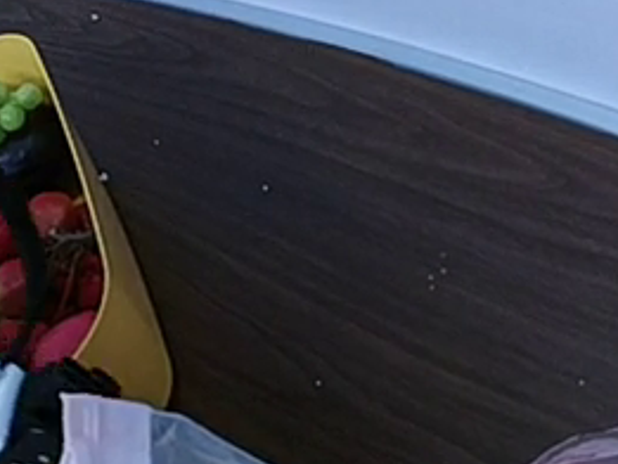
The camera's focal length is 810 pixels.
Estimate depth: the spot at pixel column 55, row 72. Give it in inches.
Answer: 27.7 inches
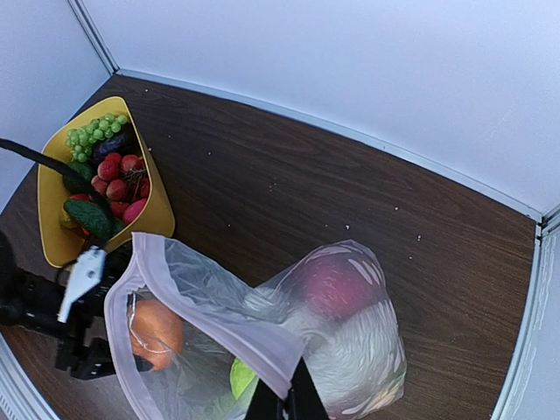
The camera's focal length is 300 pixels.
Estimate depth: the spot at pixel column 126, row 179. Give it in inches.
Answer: 17.4 inches
